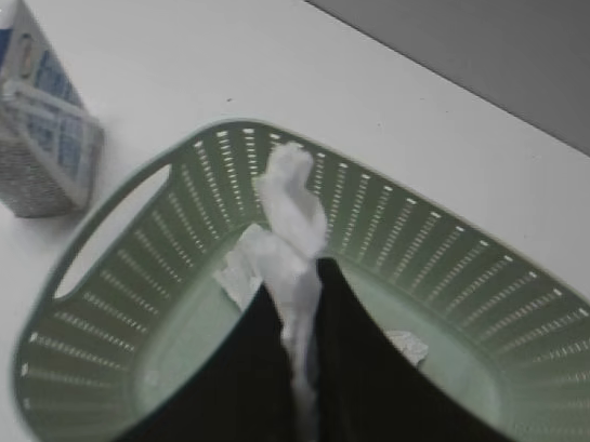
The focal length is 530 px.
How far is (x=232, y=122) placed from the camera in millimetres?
226

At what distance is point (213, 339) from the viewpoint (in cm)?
27.2

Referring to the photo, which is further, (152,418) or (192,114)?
(192,114)

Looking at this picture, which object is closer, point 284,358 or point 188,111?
point 284,358

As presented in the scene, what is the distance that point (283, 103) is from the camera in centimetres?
33.8

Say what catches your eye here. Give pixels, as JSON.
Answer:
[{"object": "crumpled white paper wad", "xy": [288, 216]}]

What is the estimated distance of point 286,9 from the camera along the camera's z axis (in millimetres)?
372

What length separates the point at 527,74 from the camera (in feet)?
0.98

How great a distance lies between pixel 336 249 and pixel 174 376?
0.332 feet

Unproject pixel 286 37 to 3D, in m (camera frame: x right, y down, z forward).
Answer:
(-0.006, -0.127, 0.361)

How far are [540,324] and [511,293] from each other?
0.68 inches

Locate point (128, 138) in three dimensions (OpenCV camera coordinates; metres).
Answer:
(-0.103, -0.051, 0.329)

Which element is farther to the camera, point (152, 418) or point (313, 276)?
point (313, 276)

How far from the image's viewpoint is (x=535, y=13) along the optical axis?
266 mm

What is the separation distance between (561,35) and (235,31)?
8.09 inches

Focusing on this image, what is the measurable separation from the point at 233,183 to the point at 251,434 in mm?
202

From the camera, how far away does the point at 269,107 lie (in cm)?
33.7

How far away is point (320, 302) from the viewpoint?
0.327 ft
